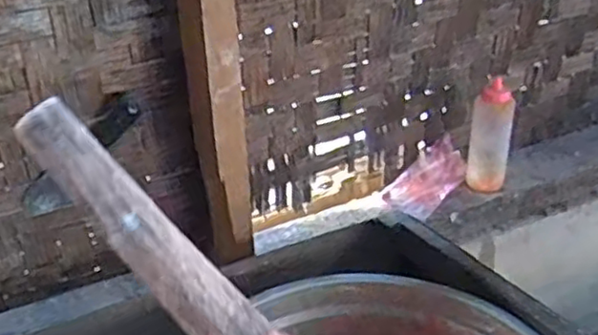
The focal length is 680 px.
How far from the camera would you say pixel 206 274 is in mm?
240

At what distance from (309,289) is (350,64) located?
13.92 inches

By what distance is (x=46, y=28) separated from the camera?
75.0 centimetres

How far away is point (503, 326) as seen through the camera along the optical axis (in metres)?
0.750

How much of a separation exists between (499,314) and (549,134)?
1.866 ft

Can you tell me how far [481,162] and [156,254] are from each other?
954mm

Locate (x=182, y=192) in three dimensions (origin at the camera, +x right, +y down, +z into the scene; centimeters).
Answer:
(-16.3, 3.5, 94.8)

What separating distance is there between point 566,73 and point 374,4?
46.4 cm

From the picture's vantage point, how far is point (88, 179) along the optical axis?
221 mm

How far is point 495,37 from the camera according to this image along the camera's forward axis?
1116 millimetres

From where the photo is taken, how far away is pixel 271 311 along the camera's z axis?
843 millimetres

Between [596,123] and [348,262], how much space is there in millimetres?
676

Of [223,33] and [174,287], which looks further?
[223,33]

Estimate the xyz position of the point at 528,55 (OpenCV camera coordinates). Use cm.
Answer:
(39.3, -19.1, 117.6)

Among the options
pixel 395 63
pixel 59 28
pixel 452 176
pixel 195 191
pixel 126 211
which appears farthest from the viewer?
pixel 452 176

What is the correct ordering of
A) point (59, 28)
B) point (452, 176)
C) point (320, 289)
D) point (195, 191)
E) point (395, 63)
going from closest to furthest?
point (59, 28)
point (320, 289)
point (195, 191)
point (395, 63)
point (452, 176)

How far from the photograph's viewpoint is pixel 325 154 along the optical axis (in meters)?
1.056

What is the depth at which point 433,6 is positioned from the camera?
103.3 centimetres

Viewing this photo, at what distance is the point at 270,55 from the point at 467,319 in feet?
1.414

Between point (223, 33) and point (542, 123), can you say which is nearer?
point (223, 33)

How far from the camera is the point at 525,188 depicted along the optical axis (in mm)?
1172

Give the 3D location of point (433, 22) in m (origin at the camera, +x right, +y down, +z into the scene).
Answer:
(0.204, -0.221, 1.045)

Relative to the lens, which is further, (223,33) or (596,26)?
(596,26)
